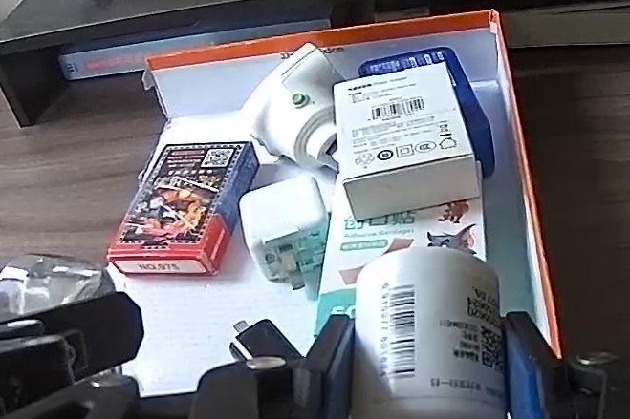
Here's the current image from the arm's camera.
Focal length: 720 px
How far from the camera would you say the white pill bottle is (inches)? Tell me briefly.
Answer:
About 4.6 inches from the camera.
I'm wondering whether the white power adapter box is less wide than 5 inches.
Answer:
Yep.
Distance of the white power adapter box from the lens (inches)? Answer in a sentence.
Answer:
The white power adapter box sits about 12.2 inches away.
